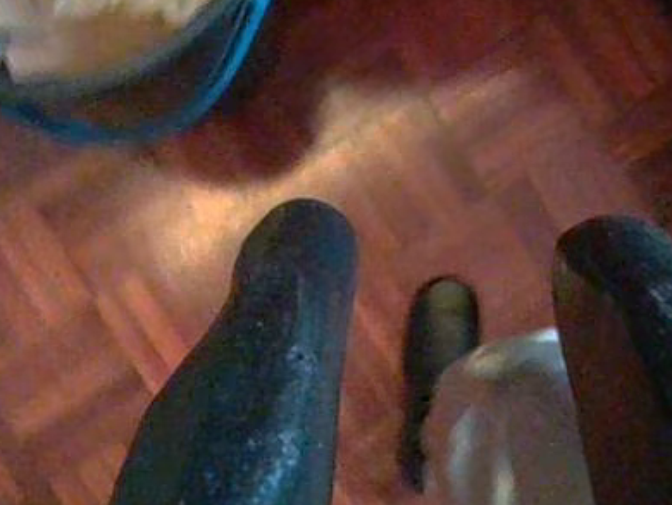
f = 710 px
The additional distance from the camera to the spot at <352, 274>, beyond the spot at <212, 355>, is 1.0in.
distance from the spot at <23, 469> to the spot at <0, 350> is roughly 4.4in
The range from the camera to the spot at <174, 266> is 26.6in.
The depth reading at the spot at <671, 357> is 2.5in.
